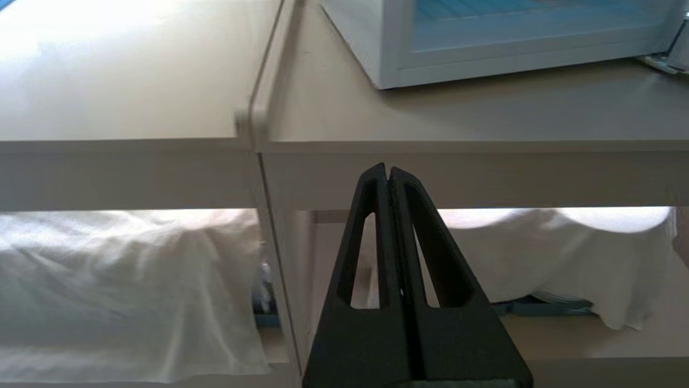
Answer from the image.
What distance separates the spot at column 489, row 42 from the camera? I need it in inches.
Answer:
Approximately 17.7 inches.
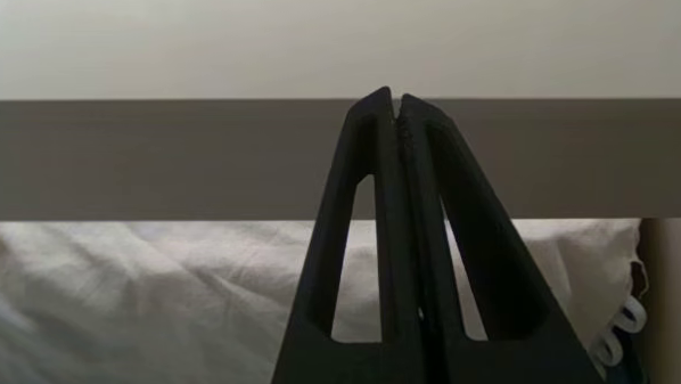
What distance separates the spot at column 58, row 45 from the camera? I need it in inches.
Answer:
Approximately 16.2 inches.
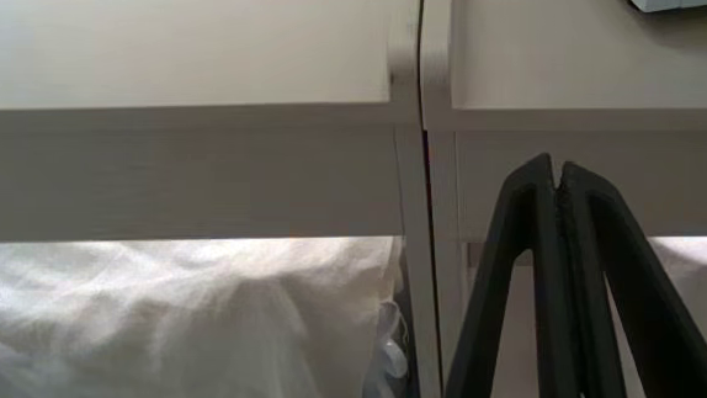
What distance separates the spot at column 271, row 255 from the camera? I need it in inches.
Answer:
Approximately 28.4 inches.
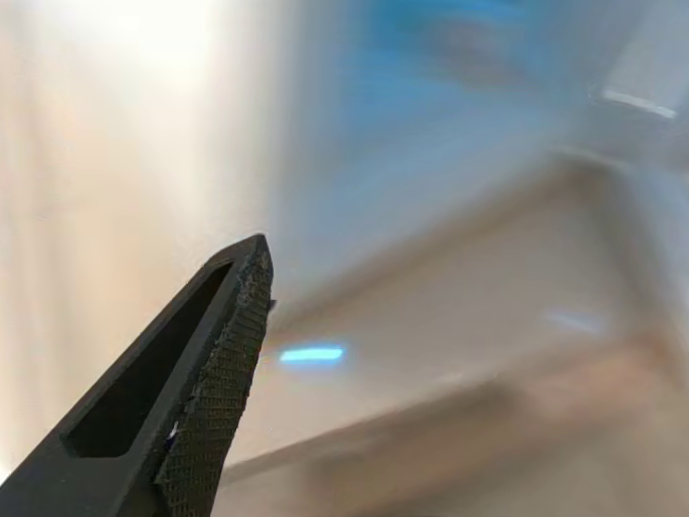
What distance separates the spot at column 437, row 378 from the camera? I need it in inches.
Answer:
Approximately 17.5 inches.
